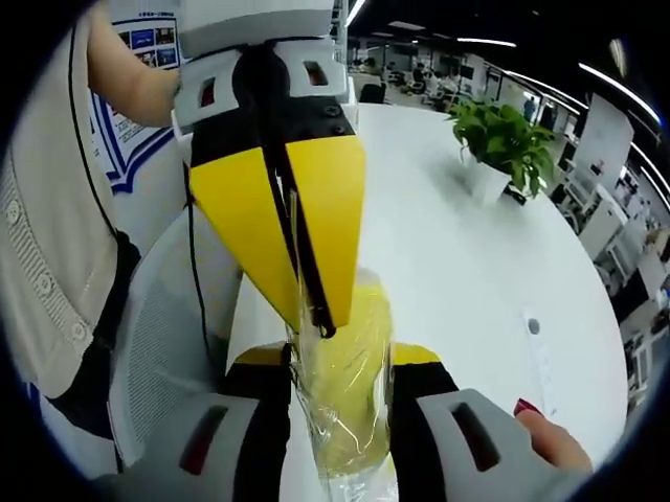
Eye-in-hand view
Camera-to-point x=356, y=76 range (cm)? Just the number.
210.6

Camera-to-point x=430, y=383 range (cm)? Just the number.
6.9

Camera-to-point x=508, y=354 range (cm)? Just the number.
28.3

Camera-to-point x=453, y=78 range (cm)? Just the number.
347.0

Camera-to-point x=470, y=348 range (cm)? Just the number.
30.2

